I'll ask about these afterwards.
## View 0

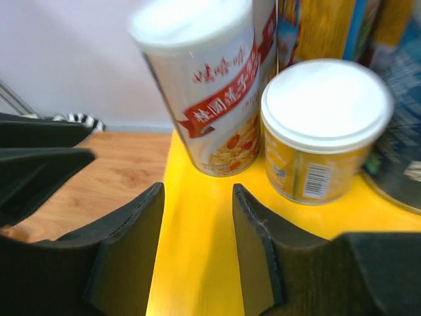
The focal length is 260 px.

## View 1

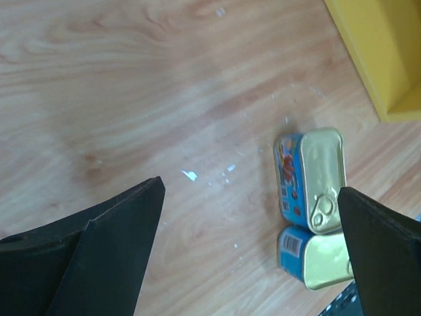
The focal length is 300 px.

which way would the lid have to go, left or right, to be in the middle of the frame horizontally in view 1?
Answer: left
